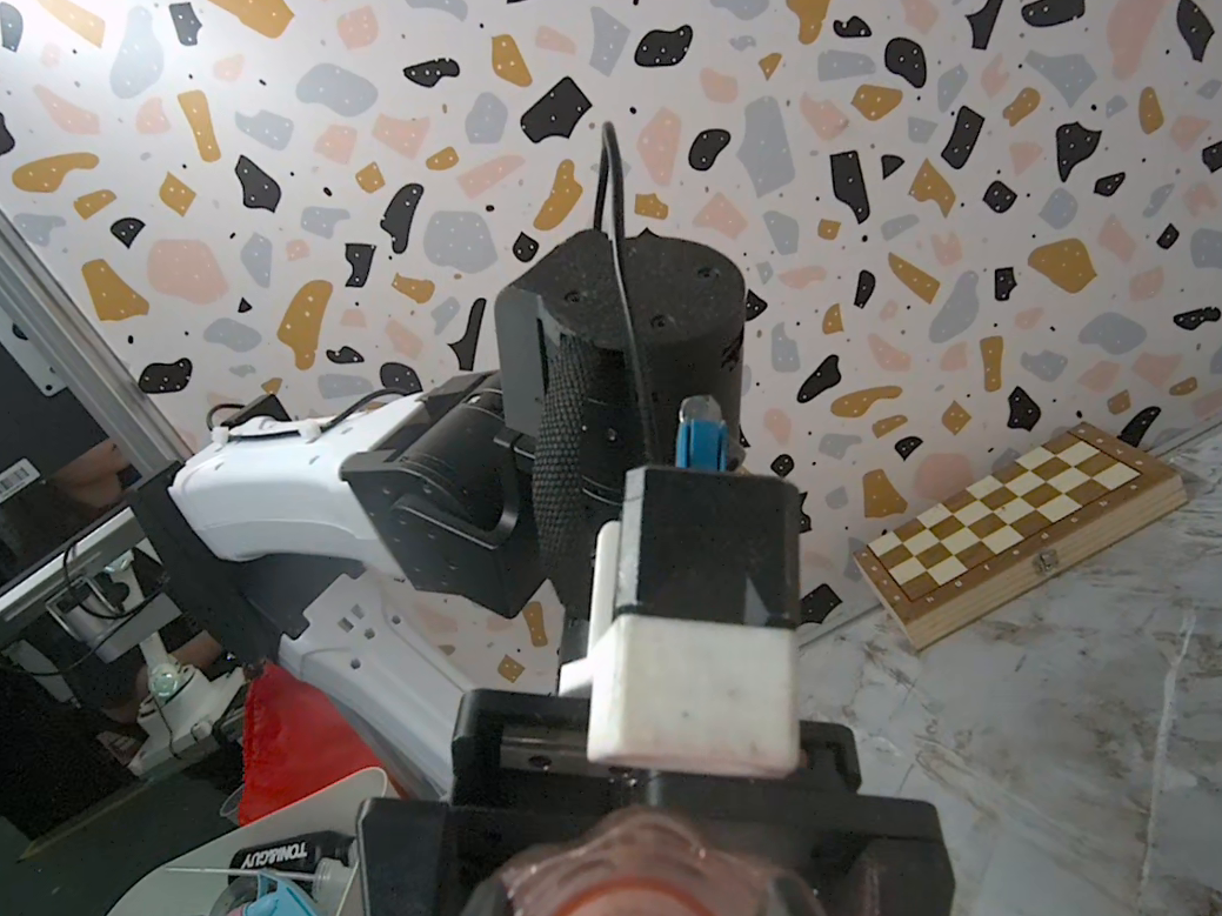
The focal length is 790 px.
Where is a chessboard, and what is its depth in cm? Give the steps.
Pixel: (1081, 488)
Opposite edges: (885, 602), (1145, 454)
Size in the image = √((1145 - 885)² + (602 - 454)²) = 299 px
True size ≈ 24.1 cm
Distance = focal length × true size / size in the image = 790 × 24.1 / 299 = 63.7 cm
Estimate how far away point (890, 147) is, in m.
0.671
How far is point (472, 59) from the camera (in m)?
0.634
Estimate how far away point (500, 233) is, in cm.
67.8
